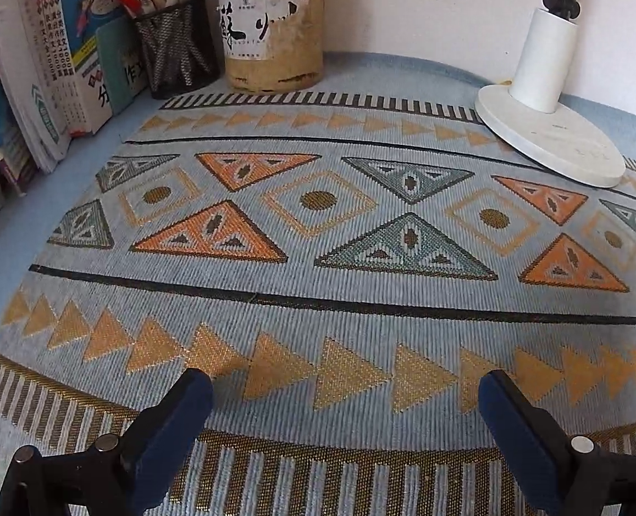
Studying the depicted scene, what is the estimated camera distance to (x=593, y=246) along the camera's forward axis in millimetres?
161

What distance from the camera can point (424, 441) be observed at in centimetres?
10.1

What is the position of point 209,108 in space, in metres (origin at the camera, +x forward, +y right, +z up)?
(0.267, -0.097, 0.132)

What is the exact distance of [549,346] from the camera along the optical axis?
12.1 cm

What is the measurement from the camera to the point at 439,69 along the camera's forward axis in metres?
0.312

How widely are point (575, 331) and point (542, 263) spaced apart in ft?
0.141

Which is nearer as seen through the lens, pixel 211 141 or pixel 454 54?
pixel 211 141

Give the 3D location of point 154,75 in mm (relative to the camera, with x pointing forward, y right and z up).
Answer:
(285, -172, 191)

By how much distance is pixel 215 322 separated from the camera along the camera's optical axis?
135 millimetres

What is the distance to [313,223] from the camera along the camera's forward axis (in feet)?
0.559

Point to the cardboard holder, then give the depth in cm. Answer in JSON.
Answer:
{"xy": [272, 29], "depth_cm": 23.1}

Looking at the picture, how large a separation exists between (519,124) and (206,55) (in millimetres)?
306

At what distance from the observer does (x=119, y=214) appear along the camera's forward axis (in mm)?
181

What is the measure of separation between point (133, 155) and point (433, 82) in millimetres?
289

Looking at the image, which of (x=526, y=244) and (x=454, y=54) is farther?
(x=454, y=54)

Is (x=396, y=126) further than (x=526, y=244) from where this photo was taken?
Yes

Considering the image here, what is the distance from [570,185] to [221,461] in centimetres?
27.8

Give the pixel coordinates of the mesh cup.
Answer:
(178, 48)

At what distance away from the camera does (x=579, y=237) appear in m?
0.165
